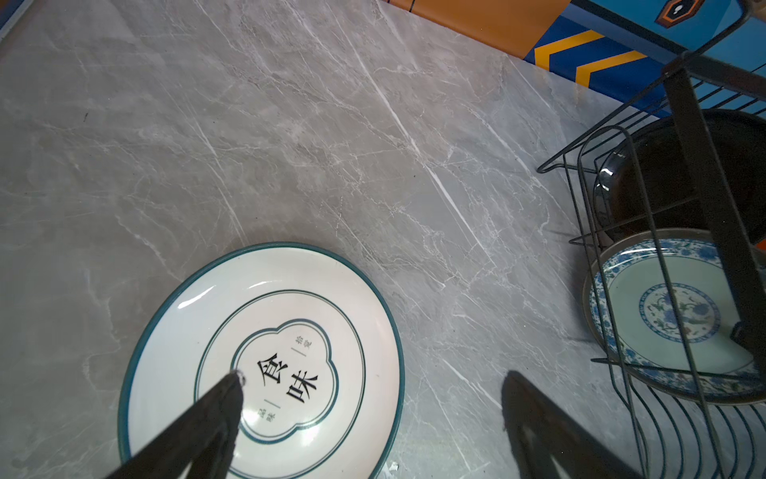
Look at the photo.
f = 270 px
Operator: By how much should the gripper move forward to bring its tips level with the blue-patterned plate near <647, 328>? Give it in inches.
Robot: 5.5 inches more.
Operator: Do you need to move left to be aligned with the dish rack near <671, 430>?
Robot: no
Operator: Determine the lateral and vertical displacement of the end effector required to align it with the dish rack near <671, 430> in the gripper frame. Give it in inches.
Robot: The sideways and vertical offset from the gripper's axis to the dish rack near <671, 430> is 13.2 inches to the right and 9.0 inches down.
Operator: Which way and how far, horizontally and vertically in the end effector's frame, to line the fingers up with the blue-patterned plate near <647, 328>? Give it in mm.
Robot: It's 284 millimetres to the right and 115 millimetres down.
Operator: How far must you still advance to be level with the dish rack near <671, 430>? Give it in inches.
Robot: Approximately 4.4 inches.
